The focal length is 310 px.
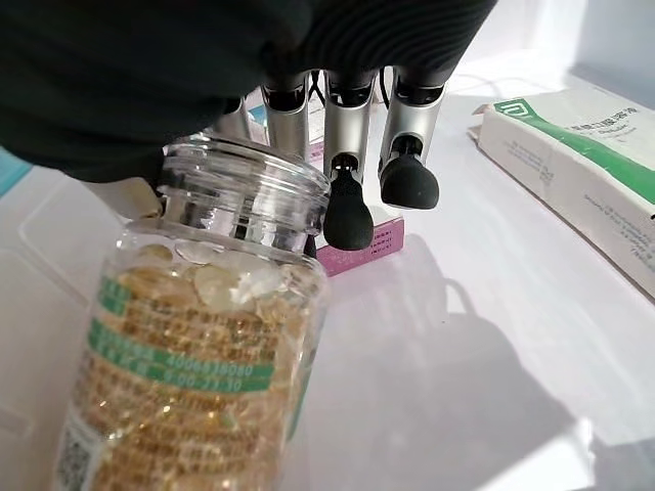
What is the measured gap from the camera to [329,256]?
0.192 m

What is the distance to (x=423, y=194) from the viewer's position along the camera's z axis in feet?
0.334

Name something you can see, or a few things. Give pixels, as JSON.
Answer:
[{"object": "pink box", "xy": [358, 256]}]
